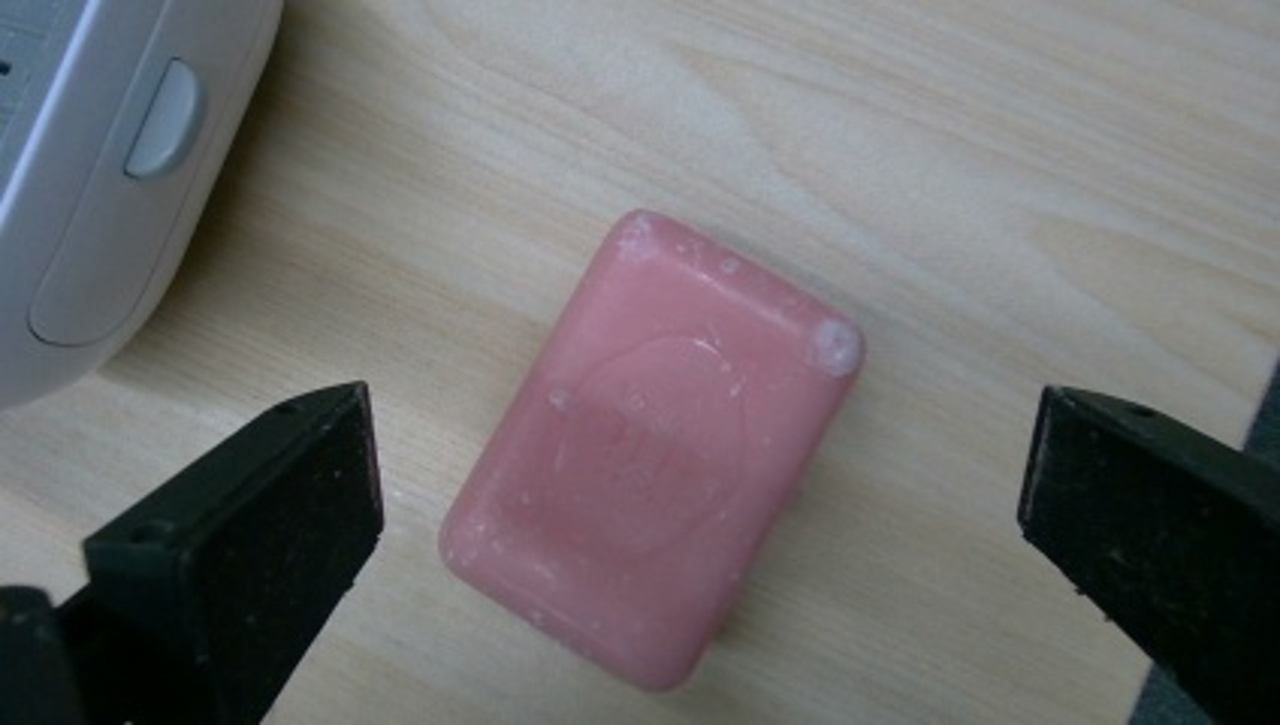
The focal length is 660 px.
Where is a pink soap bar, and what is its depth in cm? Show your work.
Pixel: (638, 475)
Edges: (547, 634), (756, 266)
Span in the image = sqrt((756 - 547)^2 + (634 - 266)^2) = 423 px
Physical span ≈ 7.5 cm
Depth = focal length * physical span / span in the image = 660 * 7.5 / 423 = 11.7 cm
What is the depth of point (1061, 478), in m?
0.083
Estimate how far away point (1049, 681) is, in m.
0.138
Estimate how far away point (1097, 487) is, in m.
0.077
